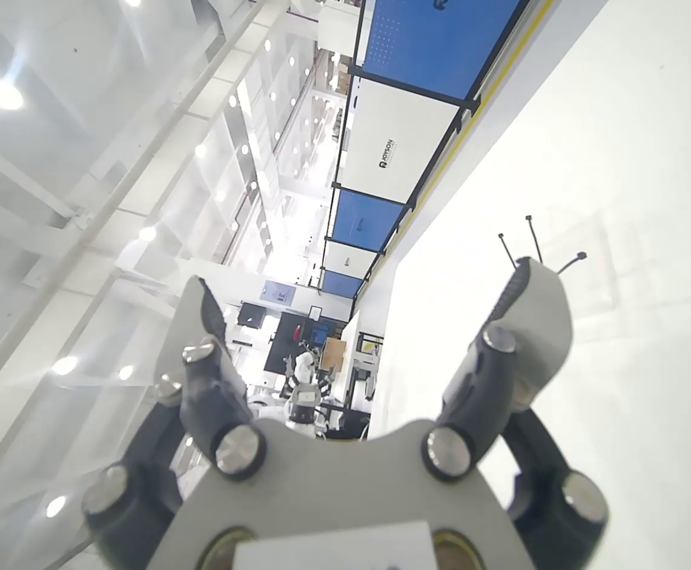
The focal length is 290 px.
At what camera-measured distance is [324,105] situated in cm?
553.8

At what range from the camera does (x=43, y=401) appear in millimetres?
3359

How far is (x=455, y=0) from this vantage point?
155.7 cm

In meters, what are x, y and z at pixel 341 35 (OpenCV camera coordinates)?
(-0.036, -4.643, 4.635)

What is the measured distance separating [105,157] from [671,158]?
4805 millimetres

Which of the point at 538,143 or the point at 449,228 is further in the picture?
the point at 449,228

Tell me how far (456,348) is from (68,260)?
463.7 centimetres

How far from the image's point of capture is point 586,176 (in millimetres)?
261

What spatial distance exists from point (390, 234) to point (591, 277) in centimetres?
387.9

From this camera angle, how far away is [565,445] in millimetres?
226

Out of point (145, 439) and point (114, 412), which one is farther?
point (114, 412)

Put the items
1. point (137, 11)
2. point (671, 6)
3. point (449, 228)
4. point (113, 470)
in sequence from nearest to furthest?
point (113, 470) < point (671, 6) < point (449, 228) < point (137, 11)

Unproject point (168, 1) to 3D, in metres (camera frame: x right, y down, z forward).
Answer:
(-2.378, -3.827, 3.385)

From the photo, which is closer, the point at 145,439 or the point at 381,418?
the point at 145,439

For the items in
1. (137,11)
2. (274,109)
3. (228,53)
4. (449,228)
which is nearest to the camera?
(449,228)

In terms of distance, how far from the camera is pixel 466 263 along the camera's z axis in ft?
1.547

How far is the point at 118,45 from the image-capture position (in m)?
3.061

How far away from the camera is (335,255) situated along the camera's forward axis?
15.736ft

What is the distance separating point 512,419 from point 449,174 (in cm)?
271.2

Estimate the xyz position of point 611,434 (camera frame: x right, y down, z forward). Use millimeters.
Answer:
(188, 103, 193)

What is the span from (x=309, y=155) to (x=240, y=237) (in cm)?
234.0

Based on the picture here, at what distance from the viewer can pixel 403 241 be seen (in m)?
3.453

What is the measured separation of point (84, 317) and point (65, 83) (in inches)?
102.49
